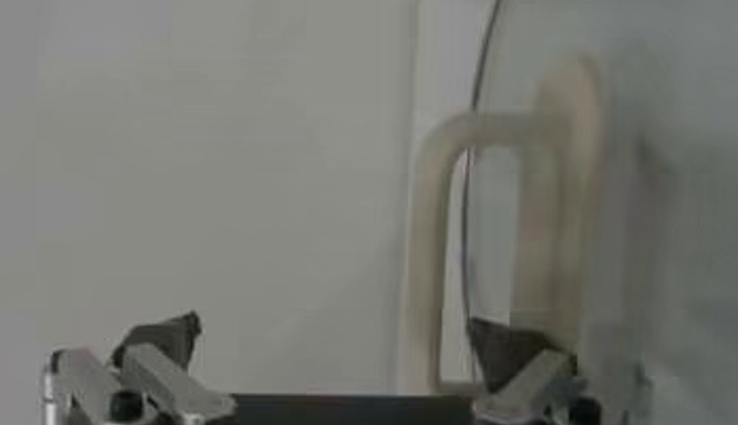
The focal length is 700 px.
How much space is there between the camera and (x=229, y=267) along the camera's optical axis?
1.544 ft

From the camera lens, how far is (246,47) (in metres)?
0.427

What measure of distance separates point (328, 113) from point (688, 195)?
29.2 centimetres

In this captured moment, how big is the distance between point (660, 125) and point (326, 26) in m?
0.276

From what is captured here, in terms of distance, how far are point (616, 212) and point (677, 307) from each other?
0.119ft

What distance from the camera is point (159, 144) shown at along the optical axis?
43.6cm

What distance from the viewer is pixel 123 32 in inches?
16.14

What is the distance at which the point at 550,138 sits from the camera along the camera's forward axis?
22.9cm

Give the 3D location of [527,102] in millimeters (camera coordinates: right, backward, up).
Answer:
(62, -278, 44)

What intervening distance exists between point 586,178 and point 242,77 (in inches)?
10.80

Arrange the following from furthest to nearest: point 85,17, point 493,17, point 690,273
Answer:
point 85,17 > point 493,17 > point 690,273

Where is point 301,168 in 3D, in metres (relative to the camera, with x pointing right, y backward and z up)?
(-0.046, -0.458, 0.030)

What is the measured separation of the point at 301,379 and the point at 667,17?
1.255ft

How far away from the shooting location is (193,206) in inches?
17.82

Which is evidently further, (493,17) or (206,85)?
(206,85)

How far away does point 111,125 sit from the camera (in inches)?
16.78

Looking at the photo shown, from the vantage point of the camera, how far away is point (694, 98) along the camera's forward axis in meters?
0.181

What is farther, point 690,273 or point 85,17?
point 85,17

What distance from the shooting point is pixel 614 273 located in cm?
22.0

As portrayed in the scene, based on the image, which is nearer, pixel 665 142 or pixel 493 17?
pixel 665 142

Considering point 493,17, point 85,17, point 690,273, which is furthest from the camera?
point 85,17

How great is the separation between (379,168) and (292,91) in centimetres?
7.8

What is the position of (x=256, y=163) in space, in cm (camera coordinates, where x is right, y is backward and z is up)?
(-7.4, -45.1, 3.2)
